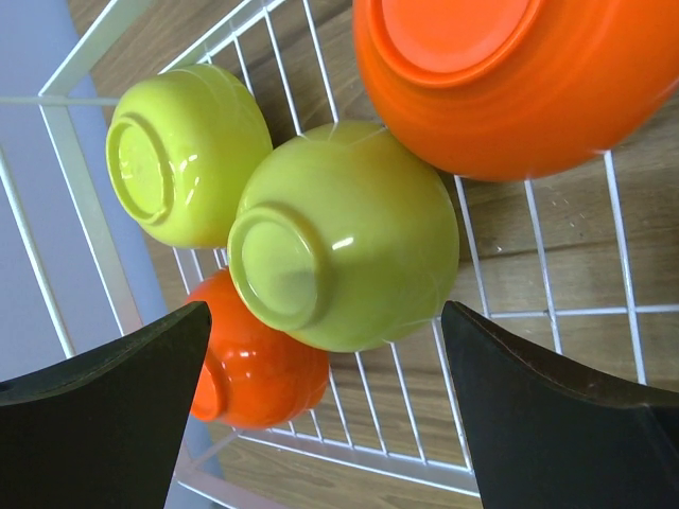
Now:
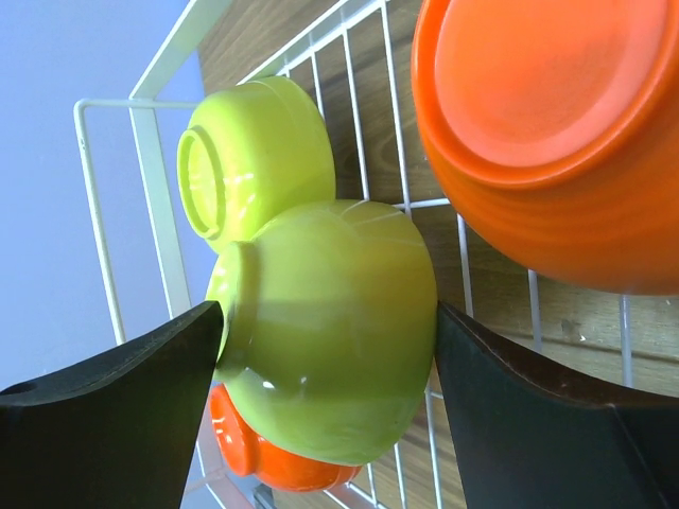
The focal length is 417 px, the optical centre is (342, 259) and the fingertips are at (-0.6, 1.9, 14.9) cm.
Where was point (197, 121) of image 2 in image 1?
[128, 108]
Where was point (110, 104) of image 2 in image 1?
[17, 101]
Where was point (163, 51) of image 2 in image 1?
[78, 50]
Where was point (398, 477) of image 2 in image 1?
[341, 419]
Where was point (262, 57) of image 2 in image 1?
[167, 55]
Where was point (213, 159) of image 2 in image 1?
[155, 142]
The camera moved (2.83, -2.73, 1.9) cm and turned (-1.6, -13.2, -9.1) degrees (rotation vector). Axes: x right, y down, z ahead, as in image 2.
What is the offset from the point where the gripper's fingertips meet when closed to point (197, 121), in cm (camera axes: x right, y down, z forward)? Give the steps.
In image 1: (128, 108)
Lens distortion: small
With the camera's turn undone = (128, 108) rotated by (1.6, 13.2, 9.1) degrees = (261, 84)
Disparity in x = 261 - 197 = 64 px
Pixels from centre = 261 - 342 = -81 px
Depth = (focal length × move right - pixels from centre × move ahead) / disparity = (417 × 2.83 - (-81) × 1.9) / 64 = (1180.11 - (-153.9)) / 64 = 1334.01 / 64 = 20.8 cm
Right of the camera = (x - centre x) × depth / focal length = (197 - 342) × 20.8 / 417 = -7.2 cm
Down from the camera = (y - centre y) × depth / focal length = (121 - 259) × 20.8 / 417 = -6.9 cm
From the fingertips = (right, down, depth) - fingertips = (-7.2, -6.9, 20.8) - (-0.6, 1.9, 14.9) = (-6.6, -8.8, 5.9) cm
If I closed now, would that point be between the fingertips? no
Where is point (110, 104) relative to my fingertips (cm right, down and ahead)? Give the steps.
In image 1: (17, 101)
Lens distortion: small
With the camera's turn undone = (17, 101) rotated by (1.6, 13.2, 9.1) degrees = (172, 72)
Disparity in x = 172 - 110 = 62 px
Pixels from centre = 172 - 342 = -170 px
Depth = (focal length × move right - pixels from centre × move ahead) / disparity = (417 × 2.83 - (-170) × 1.9) / 62 = (1180.11 - (-323)) / 62 = 1503.11 / 62 = 24.2 cm
Right of the camera ≈ -13.6 cm
Down from the camera ≈ -9.1 cm
From the fingertips = (right, down, depth) - fingertips = (-13.6, -9.1, 24.2) - (-0.6, 1.9, 14.9) = (-13.0, -11.0, 9.3) cm
If I closed now, would that point be between the fingertips? no
